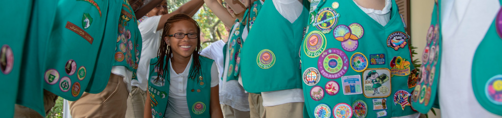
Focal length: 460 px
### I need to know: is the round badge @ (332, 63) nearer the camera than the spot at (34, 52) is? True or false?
False.

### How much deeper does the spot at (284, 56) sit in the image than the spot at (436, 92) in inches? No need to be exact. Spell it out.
Sixteen inches.

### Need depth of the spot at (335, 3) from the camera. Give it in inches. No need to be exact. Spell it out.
Forty-two inches.

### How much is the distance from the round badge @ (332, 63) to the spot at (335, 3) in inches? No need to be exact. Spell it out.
Six inches.

